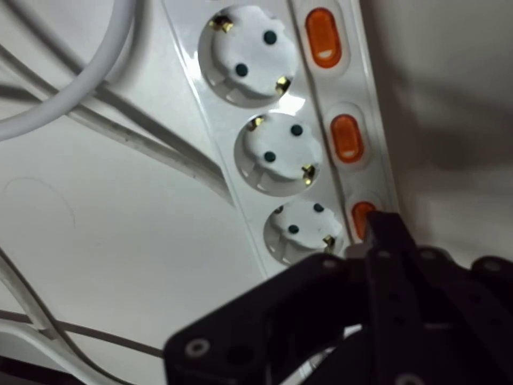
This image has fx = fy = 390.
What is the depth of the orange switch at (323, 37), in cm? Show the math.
Physical size ≈ 1.2 cm
Endpoints: (309, 41), (338, 34)
Size in pixels = √((338 - 309)² + (41 - 34)²) = 30 px
Depth = focal length · physical size / size in pixels = 390 · 1.2 / 30 = 15.6 cm
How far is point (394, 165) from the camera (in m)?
0.21
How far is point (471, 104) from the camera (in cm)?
19.6
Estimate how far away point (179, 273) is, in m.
0.26
